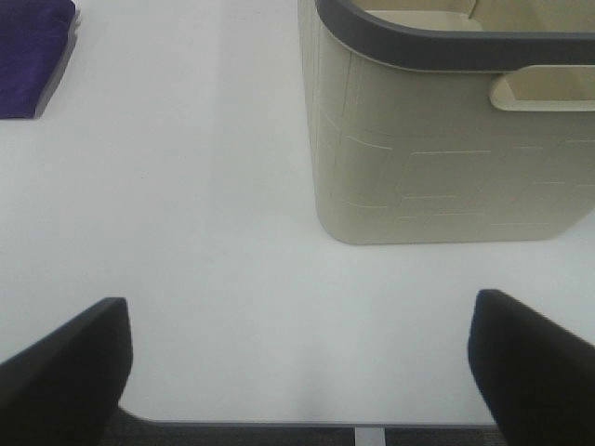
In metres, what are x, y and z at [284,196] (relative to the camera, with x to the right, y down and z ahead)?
(-0.011, -0.009, 0.404)

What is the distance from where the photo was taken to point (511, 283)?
372 millimetres

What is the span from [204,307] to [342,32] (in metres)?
0.22

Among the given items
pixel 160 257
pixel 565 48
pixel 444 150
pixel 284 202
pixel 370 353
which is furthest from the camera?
pixel 284 202

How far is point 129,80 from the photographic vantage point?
0.47 m

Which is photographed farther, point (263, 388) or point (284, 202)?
point (284, 202)

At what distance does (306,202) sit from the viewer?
0.40 metres

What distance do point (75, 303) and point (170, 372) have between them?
0.292 ft

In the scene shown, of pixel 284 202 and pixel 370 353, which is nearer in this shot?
pixel 370 353

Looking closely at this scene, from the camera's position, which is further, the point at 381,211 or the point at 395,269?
the point at 395,269

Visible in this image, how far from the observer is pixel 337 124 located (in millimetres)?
267

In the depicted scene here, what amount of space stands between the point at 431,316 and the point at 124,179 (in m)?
0.28

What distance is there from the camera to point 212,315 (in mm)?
343

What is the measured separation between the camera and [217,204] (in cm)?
39.6

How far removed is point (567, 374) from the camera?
83 mm

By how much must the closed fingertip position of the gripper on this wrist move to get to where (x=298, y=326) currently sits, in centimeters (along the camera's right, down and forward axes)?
(0.1, 5.7, 22.2)

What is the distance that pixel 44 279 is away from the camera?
35.1 cm

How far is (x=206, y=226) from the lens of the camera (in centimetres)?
38.4

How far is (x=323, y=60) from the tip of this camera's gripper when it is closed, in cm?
16.9

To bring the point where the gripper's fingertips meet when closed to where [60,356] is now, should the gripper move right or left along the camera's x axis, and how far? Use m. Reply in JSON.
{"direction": "left", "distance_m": 0.044}

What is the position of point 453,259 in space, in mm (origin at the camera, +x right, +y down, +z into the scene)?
(127, 43, 380)

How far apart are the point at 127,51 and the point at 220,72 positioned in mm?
102

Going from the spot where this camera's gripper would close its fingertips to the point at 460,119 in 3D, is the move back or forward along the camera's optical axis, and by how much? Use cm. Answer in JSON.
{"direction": "forward", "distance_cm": 12.2}

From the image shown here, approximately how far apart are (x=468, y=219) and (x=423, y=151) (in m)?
0.11

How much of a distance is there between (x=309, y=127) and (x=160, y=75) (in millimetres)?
165

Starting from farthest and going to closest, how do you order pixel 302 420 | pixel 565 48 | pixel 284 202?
pixel 284 202 > pixel 302 420 > pixel 565 48

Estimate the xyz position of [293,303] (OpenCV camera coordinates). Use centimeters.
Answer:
(-0.3, 7.3, 35.2)
